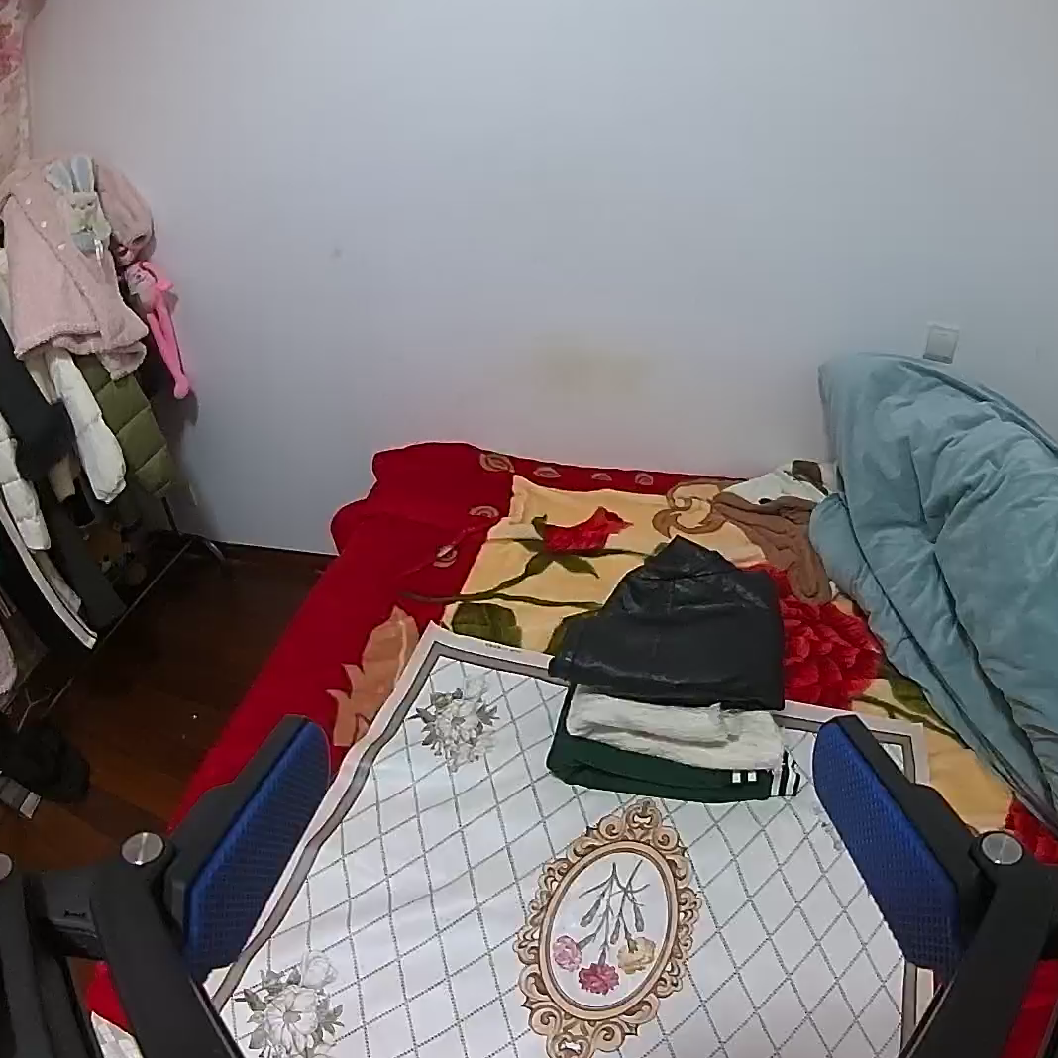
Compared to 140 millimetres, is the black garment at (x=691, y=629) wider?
Yes.

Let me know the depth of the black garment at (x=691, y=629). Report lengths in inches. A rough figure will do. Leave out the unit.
32

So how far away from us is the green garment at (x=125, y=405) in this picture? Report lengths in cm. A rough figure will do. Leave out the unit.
122

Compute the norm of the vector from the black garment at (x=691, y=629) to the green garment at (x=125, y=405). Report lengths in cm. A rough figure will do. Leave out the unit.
145

